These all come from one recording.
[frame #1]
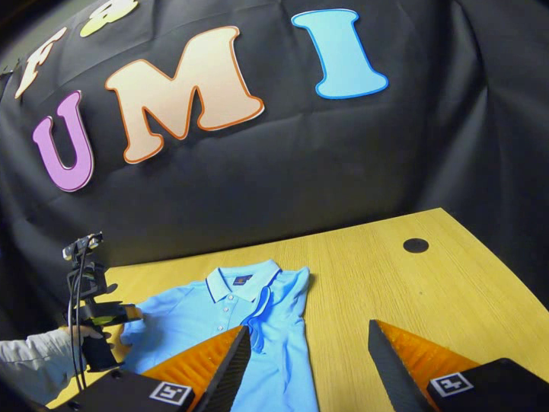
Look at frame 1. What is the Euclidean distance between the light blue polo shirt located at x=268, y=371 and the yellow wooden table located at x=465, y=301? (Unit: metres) around 0.329 m
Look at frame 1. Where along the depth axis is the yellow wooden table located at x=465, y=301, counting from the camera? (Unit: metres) around 0.267 m
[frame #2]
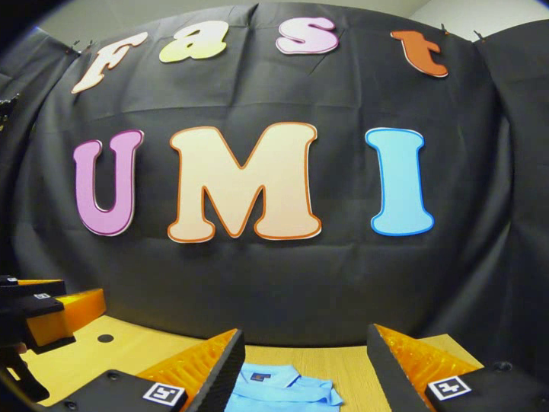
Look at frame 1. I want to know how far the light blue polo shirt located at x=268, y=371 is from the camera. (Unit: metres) around 0.269 m
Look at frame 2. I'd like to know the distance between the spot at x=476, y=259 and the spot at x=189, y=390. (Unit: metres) around 0.787 m
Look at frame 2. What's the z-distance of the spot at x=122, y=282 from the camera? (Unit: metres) around 0.514 m
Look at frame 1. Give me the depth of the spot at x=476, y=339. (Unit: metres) around 0.197 m
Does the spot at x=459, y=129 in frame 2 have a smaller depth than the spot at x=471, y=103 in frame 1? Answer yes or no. no
